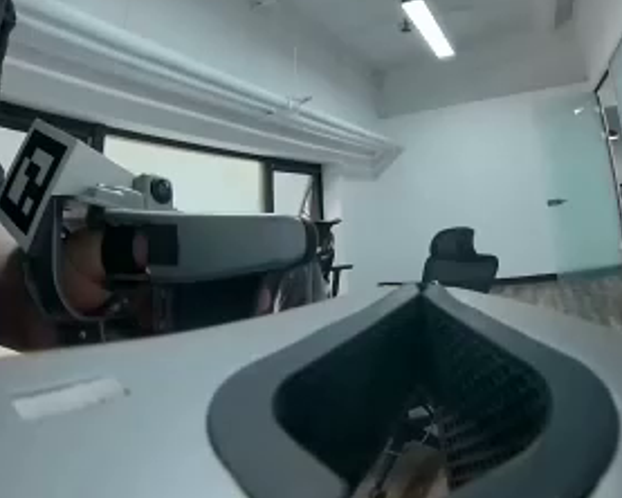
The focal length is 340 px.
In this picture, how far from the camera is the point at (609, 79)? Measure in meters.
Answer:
2.34
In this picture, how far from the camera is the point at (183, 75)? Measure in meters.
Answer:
1.97
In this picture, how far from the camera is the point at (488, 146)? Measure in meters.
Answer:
3.90
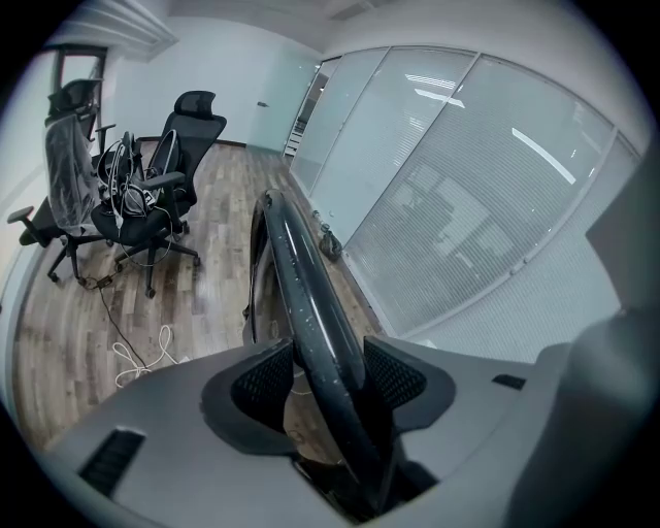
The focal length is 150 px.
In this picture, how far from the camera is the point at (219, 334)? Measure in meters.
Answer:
0.79
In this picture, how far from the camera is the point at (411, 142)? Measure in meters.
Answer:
1.02
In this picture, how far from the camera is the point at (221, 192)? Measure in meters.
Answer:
1.58
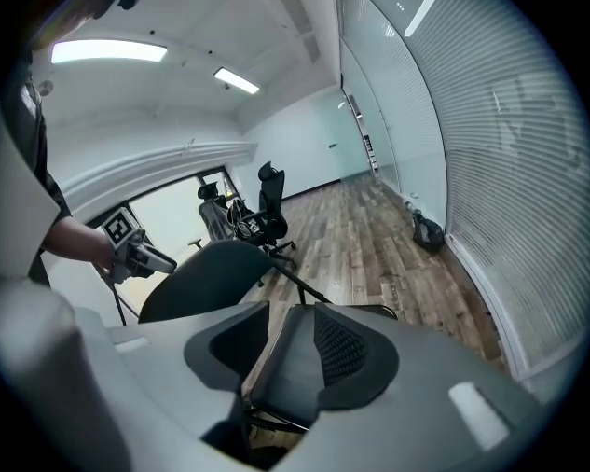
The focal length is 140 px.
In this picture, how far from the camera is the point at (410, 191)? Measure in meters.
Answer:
1.39
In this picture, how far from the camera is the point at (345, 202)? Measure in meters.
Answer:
2.42
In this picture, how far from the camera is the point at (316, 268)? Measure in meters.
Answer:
1.32
